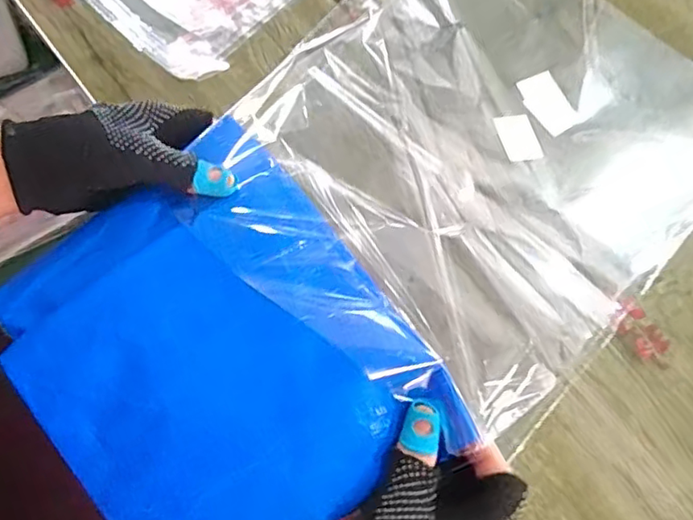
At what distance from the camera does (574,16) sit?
537 millimetres

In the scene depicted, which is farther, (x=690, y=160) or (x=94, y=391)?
(x=690, y=160)

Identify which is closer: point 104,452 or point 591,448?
point 104,452

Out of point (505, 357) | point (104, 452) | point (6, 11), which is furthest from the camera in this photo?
point (6, 11)

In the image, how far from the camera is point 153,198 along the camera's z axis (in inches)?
13.54

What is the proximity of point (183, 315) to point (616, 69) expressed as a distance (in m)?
0.41

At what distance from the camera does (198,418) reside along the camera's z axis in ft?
1.01

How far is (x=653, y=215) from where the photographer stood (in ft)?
1.60

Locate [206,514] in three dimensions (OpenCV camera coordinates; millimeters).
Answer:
(-74, 134, 301)

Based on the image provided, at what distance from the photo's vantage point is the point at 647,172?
1.636 ft

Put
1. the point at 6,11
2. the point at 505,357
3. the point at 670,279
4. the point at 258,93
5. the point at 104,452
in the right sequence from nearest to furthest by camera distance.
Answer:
the point at 104,452, the point at 505,357, the point at 258,93, the point at 670,279, the point at 6,11

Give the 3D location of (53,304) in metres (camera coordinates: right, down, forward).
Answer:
(-0.169, 0.026, 0.322)

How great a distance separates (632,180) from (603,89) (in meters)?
0.08

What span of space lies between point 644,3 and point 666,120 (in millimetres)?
112

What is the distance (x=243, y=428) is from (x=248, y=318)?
2.33 inches

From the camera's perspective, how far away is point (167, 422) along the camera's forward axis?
0.31 m

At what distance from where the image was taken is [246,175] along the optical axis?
35.3 centimetres

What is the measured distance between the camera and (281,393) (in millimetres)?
313

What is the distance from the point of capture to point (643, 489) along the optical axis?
1.399 ft

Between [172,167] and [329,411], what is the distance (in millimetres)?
164

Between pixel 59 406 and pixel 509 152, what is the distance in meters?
0.36

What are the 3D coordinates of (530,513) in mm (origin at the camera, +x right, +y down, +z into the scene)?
(121, 171, 413)

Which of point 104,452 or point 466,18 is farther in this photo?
point 466,18
